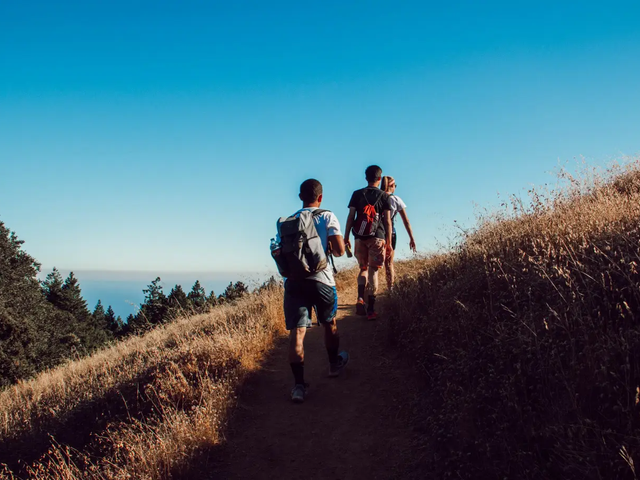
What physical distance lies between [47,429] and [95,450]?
183 centimetres

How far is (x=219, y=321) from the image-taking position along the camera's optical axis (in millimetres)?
8310

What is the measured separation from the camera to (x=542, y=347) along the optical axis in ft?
11.1

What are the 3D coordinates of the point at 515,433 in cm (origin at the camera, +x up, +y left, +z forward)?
(-141, -142, 294)

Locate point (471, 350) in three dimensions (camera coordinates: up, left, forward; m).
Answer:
(-1.09, -1.50, 4.00)

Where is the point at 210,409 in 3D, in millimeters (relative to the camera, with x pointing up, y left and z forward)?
(-1871, 1206, 4500)

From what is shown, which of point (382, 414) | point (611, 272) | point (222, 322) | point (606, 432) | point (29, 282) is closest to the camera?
point (606, 432)

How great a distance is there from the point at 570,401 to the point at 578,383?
152 millimetres

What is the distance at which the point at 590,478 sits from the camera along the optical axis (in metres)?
2.34

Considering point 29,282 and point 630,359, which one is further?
point 29,282

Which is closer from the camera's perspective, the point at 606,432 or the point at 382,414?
the point at 606,432

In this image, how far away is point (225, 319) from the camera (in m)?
8.25

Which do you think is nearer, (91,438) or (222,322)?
(91,438)

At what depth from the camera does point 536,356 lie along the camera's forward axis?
3300 mm

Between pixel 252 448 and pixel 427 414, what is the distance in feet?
6.00

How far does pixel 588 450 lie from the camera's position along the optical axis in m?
2.45

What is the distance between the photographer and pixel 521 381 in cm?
320

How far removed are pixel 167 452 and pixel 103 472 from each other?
0.69m

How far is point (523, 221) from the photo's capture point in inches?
239

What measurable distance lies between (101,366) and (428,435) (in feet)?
27.2

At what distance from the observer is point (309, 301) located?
4602mm

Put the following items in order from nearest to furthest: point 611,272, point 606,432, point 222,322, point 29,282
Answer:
point 606,432, point 611,272, point 222,322, point 29,282

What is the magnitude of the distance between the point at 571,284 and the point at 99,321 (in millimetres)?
51776
